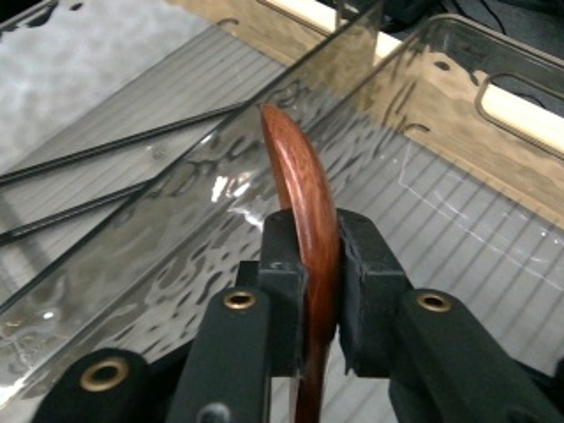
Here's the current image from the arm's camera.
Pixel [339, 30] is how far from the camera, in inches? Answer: 7.2in
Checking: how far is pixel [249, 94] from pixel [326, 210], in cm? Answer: 20.5cm
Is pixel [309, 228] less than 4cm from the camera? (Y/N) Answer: N
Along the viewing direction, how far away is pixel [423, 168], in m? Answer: 0.231m
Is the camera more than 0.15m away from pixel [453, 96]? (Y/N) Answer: Y
